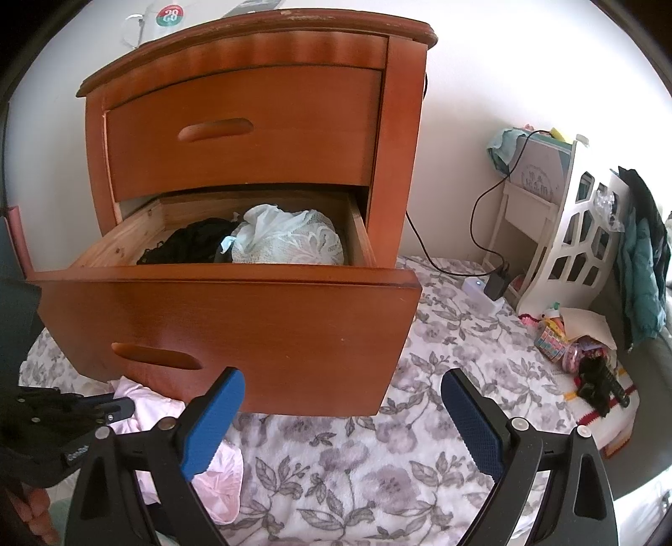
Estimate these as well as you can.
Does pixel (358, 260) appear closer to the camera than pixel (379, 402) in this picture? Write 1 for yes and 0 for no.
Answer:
0
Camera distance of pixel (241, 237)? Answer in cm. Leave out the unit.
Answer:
24.9
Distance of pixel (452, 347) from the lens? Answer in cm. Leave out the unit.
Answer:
46.0
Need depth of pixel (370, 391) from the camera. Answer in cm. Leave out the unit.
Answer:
19.5
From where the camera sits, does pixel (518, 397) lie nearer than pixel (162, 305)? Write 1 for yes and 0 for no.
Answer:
0
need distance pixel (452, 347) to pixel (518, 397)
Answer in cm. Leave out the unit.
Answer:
17.0
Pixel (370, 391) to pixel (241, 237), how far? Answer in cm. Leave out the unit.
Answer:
19.3
